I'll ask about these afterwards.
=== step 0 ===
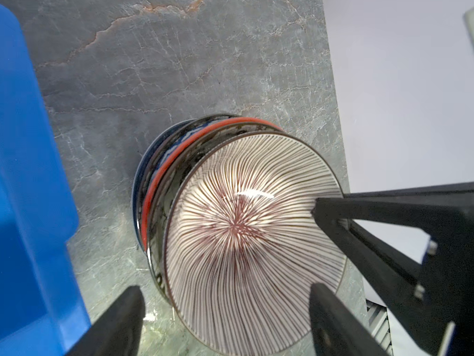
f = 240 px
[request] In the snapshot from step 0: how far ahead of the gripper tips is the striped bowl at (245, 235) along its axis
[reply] roughly 0.073 meters
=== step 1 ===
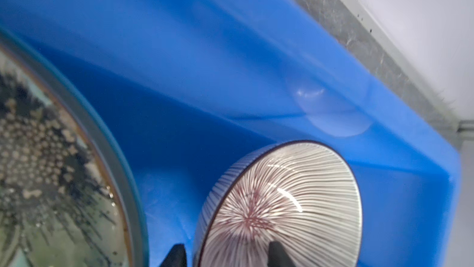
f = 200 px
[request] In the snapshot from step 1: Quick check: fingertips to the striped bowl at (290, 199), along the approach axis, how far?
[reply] roughly 0.049 meters
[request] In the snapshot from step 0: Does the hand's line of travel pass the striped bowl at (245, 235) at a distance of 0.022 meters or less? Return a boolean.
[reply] false
